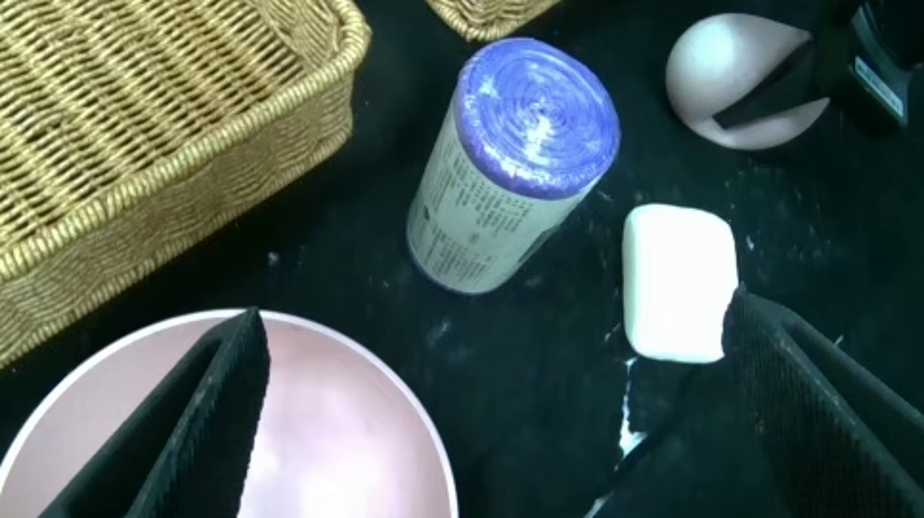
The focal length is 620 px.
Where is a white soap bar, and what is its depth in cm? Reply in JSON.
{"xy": [680, 259], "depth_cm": 33.3}
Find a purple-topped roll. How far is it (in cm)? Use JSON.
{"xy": [527, 144], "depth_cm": 21.8}
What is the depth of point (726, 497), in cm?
32.3
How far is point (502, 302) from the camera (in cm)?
32.5
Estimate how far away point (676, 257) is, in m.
0.333
